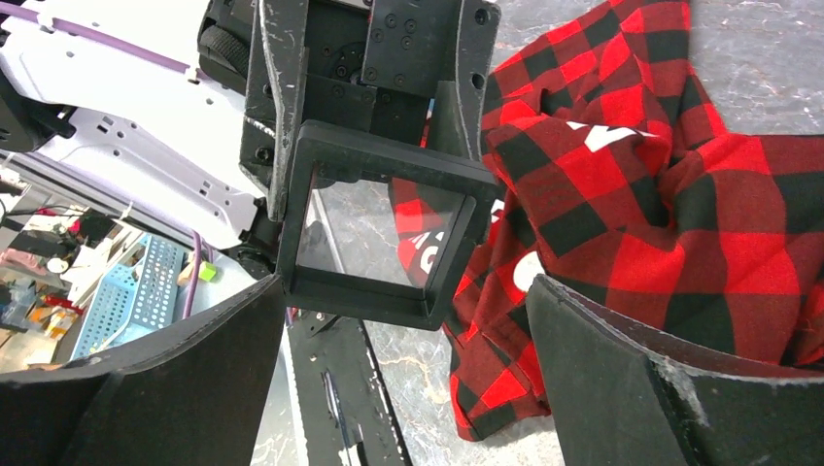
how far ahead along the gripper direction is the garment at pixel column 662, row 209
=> 0.110 metres
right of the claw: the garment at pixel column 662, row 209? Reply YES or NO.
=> YES
